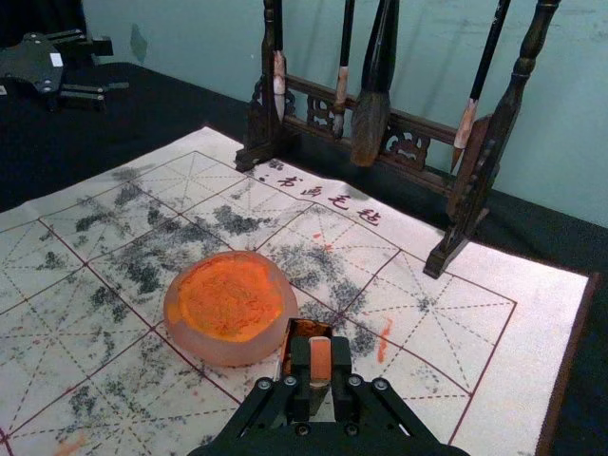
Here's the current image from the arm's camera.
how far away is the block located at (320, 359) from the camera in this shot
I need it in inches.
5.9 inches.

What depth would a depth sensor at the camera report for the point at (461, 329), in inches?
10.3 inches.

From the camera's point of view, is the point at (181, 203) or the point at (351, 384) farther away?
The point at (181, 203).

